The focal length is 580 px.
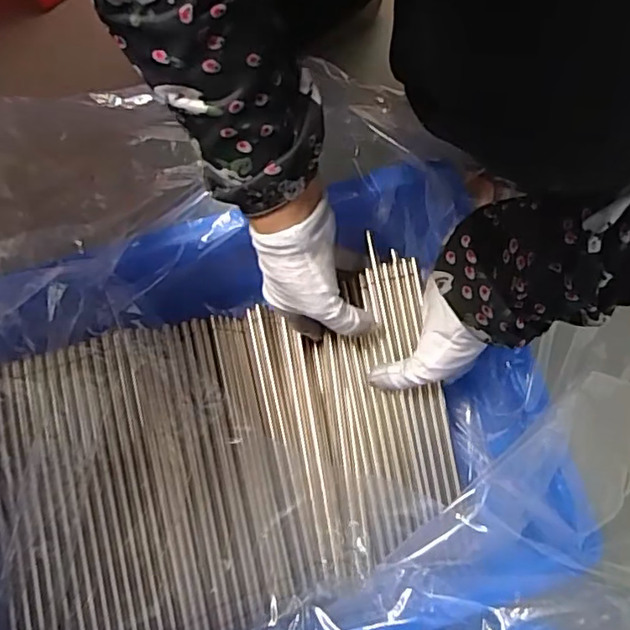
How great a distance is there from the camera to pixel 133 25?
296 millimetres

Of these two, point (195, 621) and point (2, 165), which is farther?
point (2, 165)

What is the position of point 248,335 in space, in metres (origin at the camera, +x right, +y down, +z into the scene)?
(-0.053, 0.016, 0.487)

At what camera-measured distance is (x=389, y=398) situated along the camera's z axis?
1.451ft

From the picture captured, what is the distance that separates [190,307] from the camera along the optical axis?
20.04 inches

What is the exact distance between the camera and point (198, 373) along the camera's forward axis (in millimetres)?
457

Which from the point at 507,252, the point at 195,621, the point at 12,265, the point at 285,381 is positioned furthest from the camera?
the point at 285,381

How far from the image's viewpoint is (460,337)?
1.228ft

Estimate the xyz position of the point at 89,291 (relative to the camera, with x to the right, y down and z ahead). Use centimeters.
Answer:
(-15.4, -1.7, 41.9)

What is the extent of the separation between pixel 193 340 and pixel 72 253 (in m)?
0.11

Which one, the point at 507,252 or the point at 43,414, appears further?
the point at 43,414

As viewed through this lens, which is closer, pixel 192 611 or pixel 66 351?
pixel 192 611

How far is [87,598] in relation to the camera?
15.39 inches

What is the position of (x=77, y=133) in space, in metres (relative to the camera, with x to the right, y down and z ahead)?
(-0.172, -0.133, 0.446)

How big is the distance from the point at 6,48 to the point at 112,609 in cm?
58.9

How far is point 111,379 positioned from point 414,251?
245mm

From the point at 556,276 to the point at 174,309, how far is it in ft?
1.05

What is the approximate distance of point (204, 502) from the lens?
42.1cm

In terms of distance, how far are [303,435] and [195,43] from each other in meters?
0.29

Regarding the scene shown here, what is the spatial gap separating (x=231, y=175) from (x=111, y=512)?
23.9 cm

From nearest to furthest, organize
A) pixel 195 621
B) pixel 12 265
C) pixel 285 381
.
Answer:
pixel 195 621 → pixel 12 265 → pixel 285 381

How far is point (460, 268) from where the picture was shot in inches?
13.82

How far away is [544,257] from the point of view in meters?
0.31
